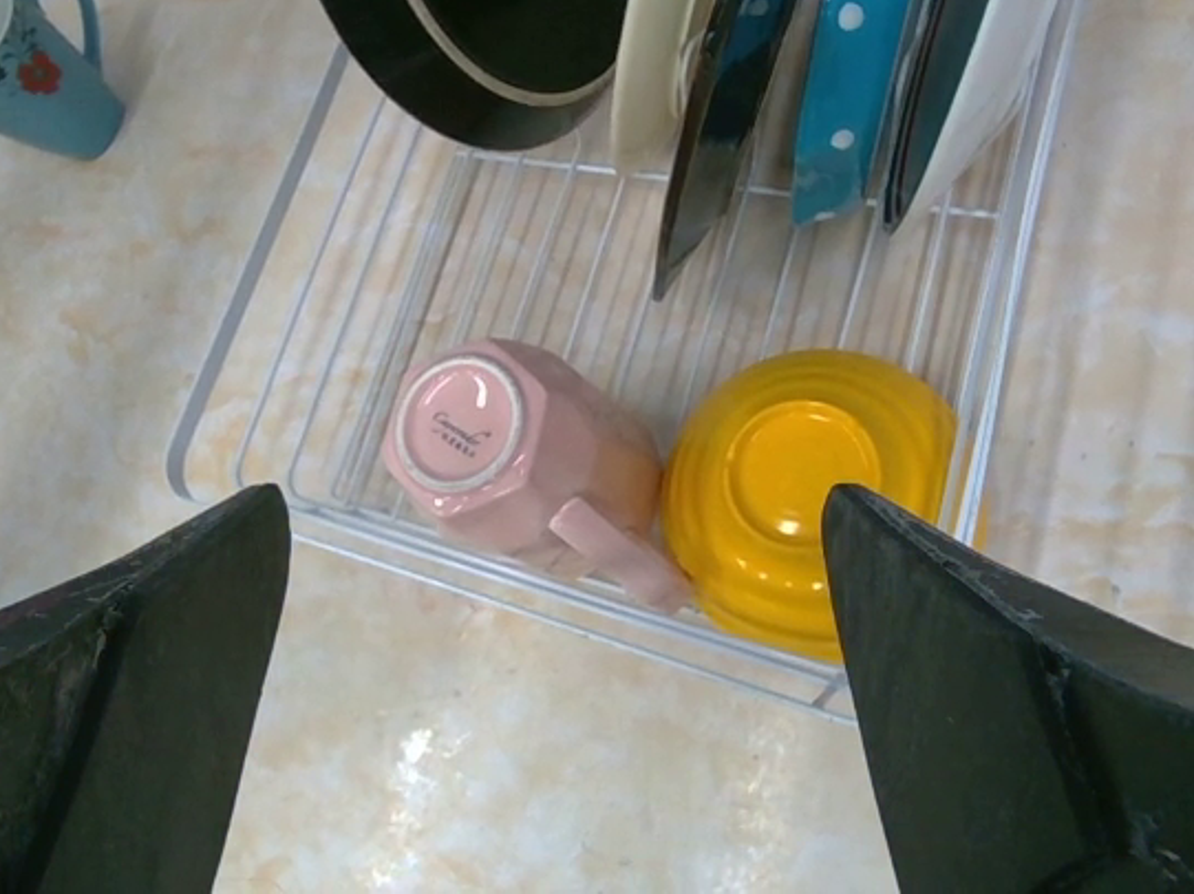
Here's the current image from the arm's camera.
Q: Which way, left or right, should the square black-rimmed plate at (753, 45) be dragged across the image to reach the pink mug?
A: left
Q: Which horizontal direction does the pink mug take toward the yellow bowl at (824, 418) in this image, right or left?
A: right
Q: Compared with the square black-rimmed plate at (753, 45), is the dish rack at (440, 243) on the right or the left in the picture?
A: left
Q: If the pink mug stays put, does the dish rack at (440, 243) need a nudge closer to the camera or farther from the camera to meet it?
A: closer
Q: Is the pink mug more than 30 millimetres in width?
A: yep
